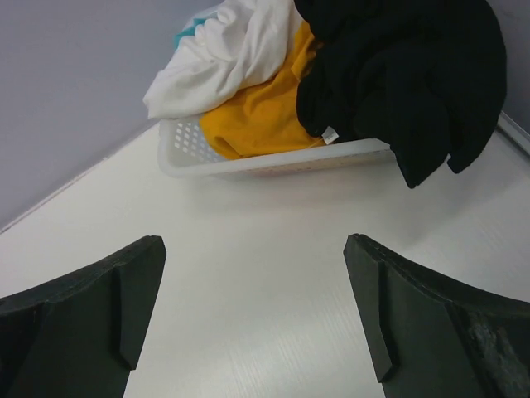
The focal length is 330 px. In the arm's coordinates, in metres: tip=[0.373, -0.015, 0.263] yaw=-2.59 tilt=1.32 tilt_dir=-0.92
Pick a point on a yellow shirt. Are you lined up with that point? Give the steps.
Yellow shirt: at (257, 116)
Spot straight below the gripper: (347, 304)
Offset right in the image ≈ -0.056 m
Offset up in the image ≈ 0.191 m
Image right, in the arm's axes = (cos(yaw), sin(yaw)) = (cos(-2.59), sin(-2.59)) = (-0.852, -0.524)
Image up, in the arm's axes = (-sin(yaw), cos(yaw)) = (0.524, -0.852)
Move = offset right · image right + offset up · image up = -0.056 · (-0.852, -0.524) + 0.191 · (0.524, -0.852) = (0.148, -0.133) m
Target = tip + move = (0.373, -0.015) + (0.148, -0.133) = (0.521, -0.148) m
Length of the move = √(0.148² + (-0.133)²) = 0.199 m
Lined up (within 0.02 m)? 0.199 ≥ 0.02, so no
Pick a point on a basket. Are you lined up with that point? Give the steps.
Basket: at (249, 162)
Spot straight below the gripper: (347, 304)
Offset right in the image ≈ -0.066 m
Offset up in the image ≈ 0.133 m
Image right, in the arm's axes = (cos(yaw), sin(yaw)) = (cos(-2.59), sin(-2.59)) = (-0.852, -0.524)
Image up, in the arm's axes = (-sin(yaw), cos(yaw)) = (0.524, -0.852)
Move = offset right · image right + offset up · image up = -0.066 · (-0.852, -0.524) + 0.133 · (0.524, -0.852) = (0.126, -0.079) m
Target = tip + move = (0.373, -0.015) + (0.126, -0.079) = (0.499, -0.094) m
Length of the move = √(0.126² + (-0.079)²) = 0.149 m
Lined up (within 0.02 m)? 0.149 ≥ 0.02, so no
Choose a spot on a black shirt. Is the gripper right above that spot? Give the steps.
Black shirt: at (406, 75)
Spot straight below the gripper: (347, 304)
Offset right in the image ≈ 0.090 m
Offset up in the image ≈ 0.142 m
Image right, in the arm's axes = (cos(yaw), sin(yaw)) = (cos(-2.59), sin(-2.59)) = (-0.852, -0.524)
Image up, in the arm's axes = (-sin(yaw), cos(yaw)) = (0.524, -0.852)
Move = offset right · image right + offset up · image up = 0.090 · (-0.852, -0.524) + 0.142 · (0.524, -0.852) = (-0.002, -0.168) m
Target = tip + move = (0.373, -0.015) + (-0.002, -0.168) = (0.371, -0.183) m
Length of the move = √((-0.002)² + (-0.168)²) = 0.168 m
Lined up (within 0.02 m)? 0.168 ≥ 0.02, so no
